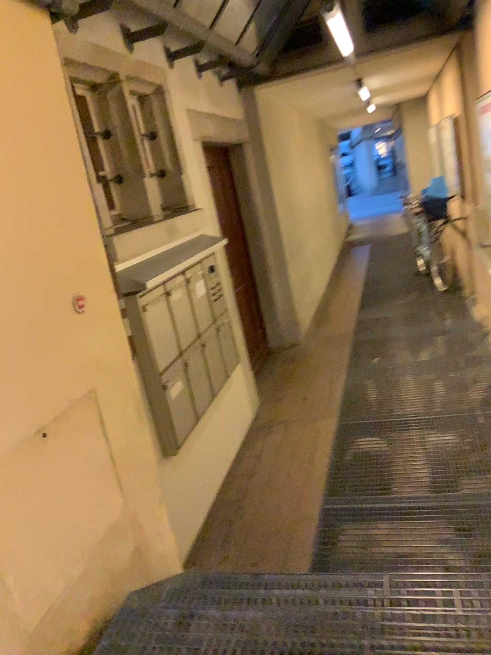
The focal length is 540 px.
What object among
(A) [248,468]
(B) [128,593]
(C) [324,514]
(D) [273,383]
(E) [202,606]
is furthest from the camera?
(D) [273,383]

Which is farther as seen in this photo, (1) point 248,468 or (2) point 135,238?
(1) point 248,468

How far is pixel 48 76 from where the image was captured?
6.15ft

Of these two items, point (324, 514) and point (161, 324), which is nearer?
point (161, 324)

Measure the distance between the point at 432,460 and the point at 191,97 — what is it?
2.87m

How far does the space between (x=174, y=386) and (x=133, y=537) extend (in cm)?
83

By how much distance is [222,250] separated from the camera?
11.9ft

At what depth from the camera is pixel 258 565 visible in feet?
8.49

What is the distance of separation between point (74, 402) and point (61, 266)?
465 mm

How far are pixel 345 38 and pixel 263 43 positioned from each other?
35.8 inches

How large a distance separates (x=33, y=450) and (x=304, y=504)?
180 cm

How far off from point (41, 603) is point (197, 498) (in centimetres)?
135

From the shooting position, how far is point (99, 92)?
287 cm

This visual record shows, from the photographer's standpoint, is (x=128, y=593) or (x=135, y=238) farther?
(x=135, y=238)

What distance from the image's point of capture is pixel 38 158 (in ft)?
5.85

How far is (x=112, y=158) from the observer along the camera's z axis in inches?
114

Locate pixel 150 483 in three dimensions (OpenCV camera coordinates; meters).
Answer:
(-0.38, 0.67, 2.21)

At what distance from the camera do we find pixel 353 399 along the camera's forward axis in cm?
422

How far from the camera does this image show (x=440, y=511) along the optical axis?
8.94 ft

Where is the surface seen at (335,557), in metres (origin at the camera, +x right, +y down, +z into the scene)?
(0.40, 1.03, 2.36)

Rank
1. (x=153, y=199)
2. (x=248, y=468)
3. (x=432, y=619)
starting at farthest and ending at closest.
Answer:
(x=248, y=468)
(x=153, y=199)
(x=432, y=619)

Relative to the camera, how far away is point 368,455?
338cm

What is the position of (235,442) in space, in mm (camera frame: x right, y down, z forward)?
(-62, 837, 3707)
